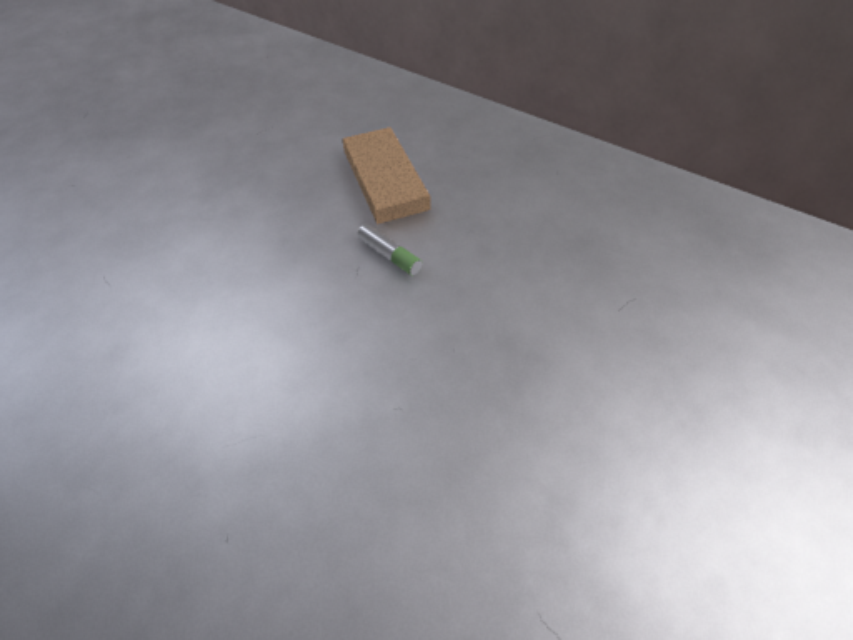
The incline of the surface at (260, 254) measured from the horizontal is 0 deg.
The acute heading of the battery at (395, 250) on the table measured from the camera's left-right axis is 43 deg.
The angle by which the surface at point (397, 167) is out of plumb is 90 deg.
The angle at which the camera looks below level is 54 deg.
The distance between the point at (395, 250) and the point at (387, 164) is 7.6 cm.
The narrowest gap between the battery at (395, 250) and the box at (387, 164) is 0.8 cm.
